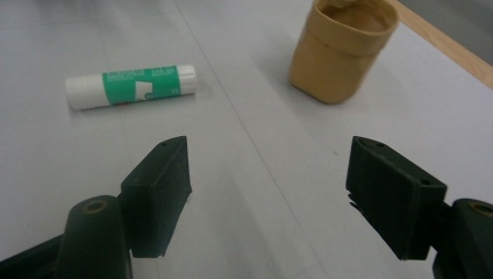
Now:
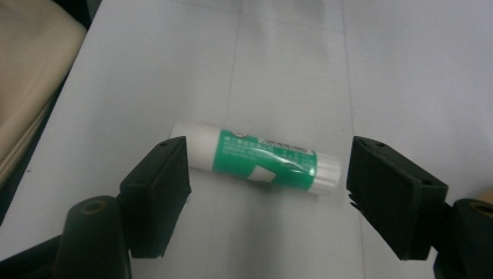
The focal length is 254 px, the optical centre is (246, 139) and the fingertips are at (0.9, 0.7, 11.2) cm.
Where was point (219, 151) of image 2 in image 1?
[105, 82]
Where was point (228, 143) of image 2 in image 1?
[110, 75]
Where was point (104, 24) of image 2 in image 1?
out of view
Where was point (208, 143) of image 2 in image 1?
[96, 83]
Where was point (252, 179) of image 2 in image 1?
[139, 98]
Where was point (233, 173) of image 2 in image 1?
[124, 98]
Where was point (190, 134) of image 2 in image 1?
[79, 82]
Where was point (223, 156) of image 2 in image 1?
[110, 86]
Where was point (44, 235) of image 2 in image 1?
out of view
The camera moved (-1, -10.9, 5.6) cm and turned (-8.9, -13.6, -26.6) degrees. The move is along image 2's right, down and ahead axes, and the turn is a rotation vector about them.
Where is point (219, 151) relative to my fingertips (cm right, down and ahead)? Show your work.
Match in image 1: (105, 82)
Lens distortion: small
Corrected for the turn = (105, 82) rotated by (8.9, 13.6, 26.6) degrees = (215, 3)
Shift in y = 3 - 151 = -148 px
Pixels from centre = 3 - 139 = -136 px
Depth = (focal length * move down - pixels from centre * move ahead) / shift = (254 * (-10.9) - (-136) * 5.6) / (-148) = (-2768.6 - (-761.6)) / (-148) = -2007 / (-148) = 13.6 cm
Right of the camera = (x - centre x) * depth / focal length = (219 - 246) * 13.6 / 254 = -1.4 cm
Down from the camera = (y - centre y) * depth / focal length = (151 - 139) * 13.6 / 254 = 0.6 cm
Offset = (right, down, depth) - fingertips = (-1.4, 0.6, 13.6) - (0.9, 0.7, 11.2) = (-2.3, -0.1, 2.4) cm
Would closing now pinch that exact spot? no
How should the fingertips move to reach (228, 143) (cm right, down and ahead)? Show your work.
Match in image 1: (110, 75)
Lens distortion: small
Corrected for the turn = (110, 75) rotated by (8.9, 13.6, 26.6) degrees = (222, -2)
Shift in y = -2 - 143 = -145 px
Pixels from centre = -2 - 139 = -141 px
Depth = (focal length * move down - pixels from centre * move ahead) / shift = (254 * (-10.9) - (-141) * 5.6) / (-145) = (-2768.6 - (-789.6)) / (-145) = -1979 / (-145) = 13.6 cm
Right of the camera = (x - centre x) * depth / focal length = (228 - 246) * 13.6 / 254 = -1.0 cm
Down from the camera = (y - centre y) * depth / focal length = (143 - 139) * 13.6 / 254 = 0.2 cm
Offset = (right, down, depth) - fingertips = (-1.0, 0.2, 13.6) - (0.9, 0.7, 11.2) = (-1.9, -0.5, 2.4) cm
Would closing now pinch that exact spot? no
